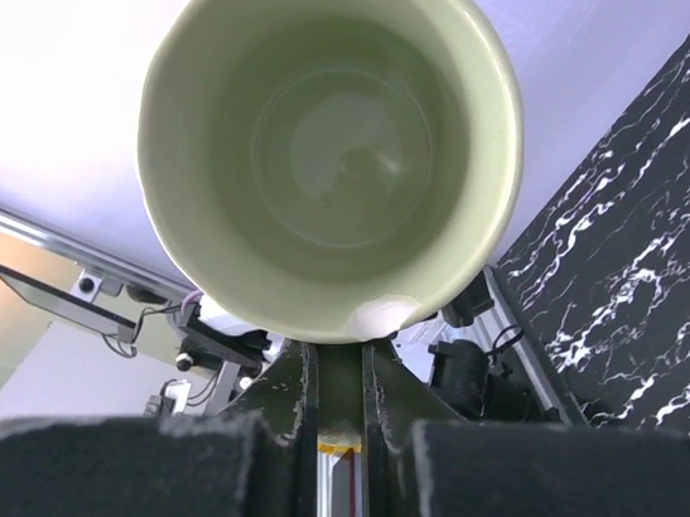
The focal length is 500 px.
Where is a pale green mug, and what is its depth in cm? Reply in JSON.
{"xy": [331, 124], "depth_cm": 15.1}
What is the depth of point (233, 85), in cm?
12.8
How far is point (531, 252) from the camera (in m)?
0.740
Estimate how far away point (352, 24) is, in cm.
12.4
